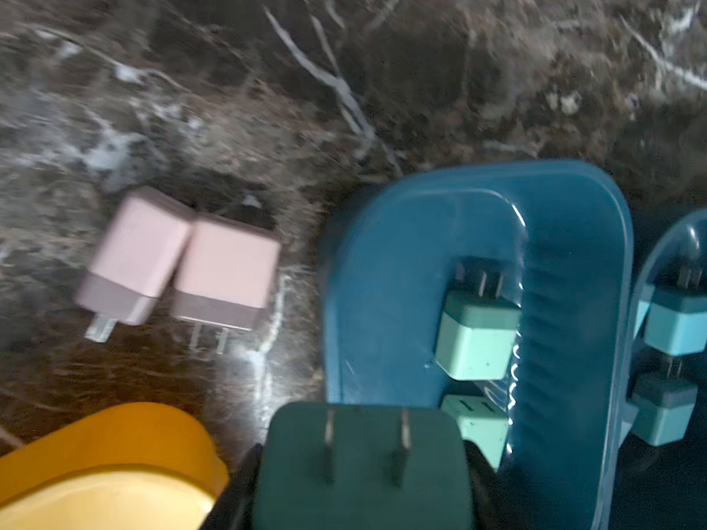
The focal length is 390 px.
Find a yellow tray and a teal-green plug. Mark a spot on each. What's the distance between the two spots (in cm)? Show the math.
Yellow tray: at (80, 515), depth ≈ 19.8 cm
Teal-green plug: at (361, 507), depth ≈ 6.8 cm
Difference across the image ≈ 16.6 cm
Depth difference = 19.8 − 6.8 = 13.0 cm
Distance = √(difference across the image² + depth difference²) = √(16.6² + 13.0²) = 21.1 cm
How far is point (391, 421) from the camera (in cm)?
7.7
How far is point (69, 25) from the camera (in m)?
0.162
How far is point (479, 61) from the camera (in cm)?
22.4
